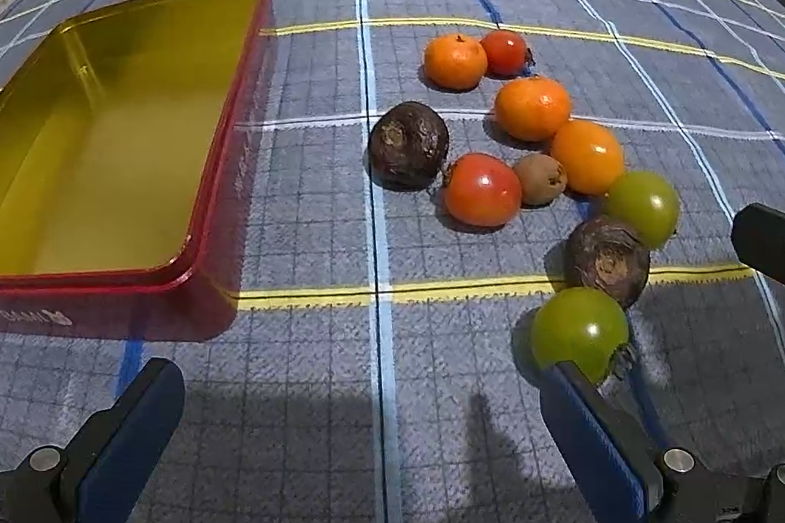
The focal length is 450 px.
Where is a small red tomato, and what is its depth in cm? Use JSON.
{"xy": [484, 191], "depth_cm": 18.4}
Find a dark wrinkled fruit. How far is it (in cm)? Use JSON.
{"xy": [410, 138], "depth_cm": 20.3}
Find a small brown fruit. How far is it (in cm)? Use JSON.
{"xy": [542, 175], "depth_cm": 19.2}
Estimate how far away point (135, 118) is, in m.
0.262
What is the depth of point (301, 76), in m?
0.278
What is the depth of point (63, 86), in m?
0.288
